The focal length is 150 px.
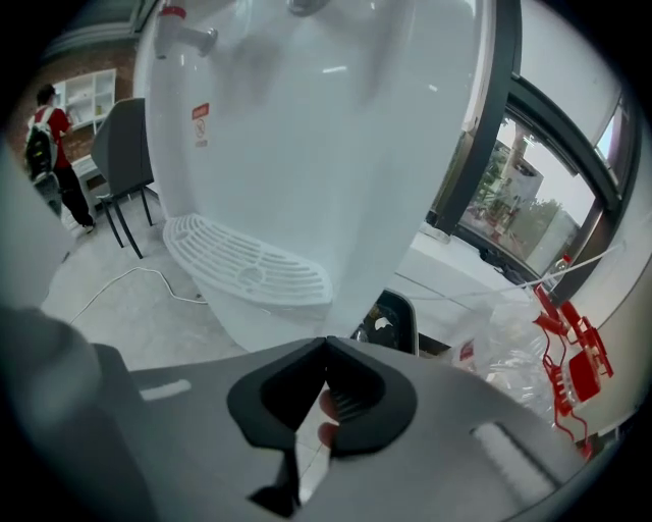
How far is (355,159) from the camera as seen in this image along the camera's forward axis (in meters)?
0.070

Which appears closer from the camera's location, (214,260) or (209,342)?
(214,260)

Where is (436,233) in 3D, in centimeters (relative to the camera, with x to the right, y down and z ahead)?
(37.0, -9.0, 44.8)

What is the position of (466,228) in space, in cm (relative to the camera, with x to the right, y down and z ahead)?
(58.2, -13.3, 50.4)

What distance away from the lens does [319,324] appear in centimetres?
13.3

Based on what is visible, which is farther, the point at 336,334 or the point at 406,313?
the point at 406,313

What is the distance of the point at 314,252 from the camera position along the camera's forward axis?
0.122 metres

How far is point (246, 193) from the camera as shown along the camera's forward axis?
116 millimetres

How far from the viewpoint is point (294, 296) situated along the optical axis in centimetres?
10.9

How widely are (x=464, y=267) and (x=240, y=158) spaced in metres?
0.531

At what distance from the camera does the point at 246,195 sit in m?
0.117

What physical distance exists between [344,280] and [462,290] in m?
0.456

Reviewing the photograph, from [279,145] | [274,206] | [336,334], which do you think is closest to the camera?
[279,145]

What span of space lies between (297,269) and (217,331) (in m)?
0.542

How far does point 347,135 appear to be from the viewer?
2.55 inches

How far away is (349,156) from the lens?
7.1 centimetres

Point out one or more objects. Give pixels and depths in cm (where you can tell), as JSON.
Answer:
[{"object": "water dispenser", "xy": [335, 153]}, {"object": "slotted drip tray", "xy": [251, 268], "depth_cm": 12.0}, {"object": "cabinet door", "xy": [268, 324]}]

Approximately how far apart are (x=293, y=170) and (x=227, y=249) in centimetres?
9.5
